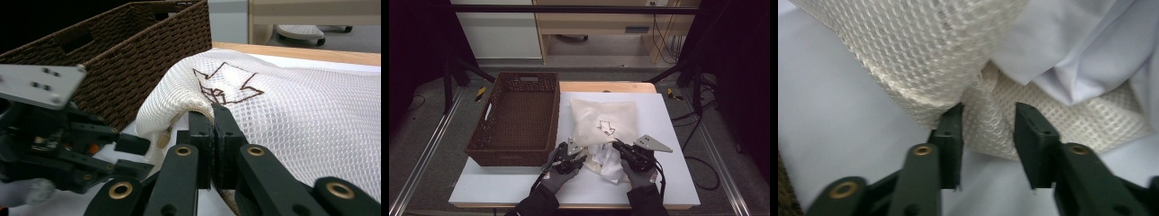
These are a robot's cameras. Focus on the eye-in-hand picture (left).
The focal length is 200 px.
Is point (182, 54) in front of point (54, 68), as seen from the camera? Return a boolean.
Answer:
False
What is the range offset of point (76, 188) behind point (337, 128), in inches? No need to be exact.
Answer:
About 1 inch
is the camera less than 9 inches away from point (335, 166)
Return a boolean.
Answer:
True
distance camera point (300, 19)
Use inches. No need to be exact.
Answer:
About 49 inches
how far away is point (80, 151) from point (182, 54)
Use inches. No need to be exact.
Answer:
About 10 inches
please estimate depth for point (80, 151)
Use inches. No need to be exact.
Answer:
About 8 inches
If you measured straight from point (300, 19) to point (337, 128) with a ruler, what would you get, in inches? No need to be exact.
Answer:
About 54 inches
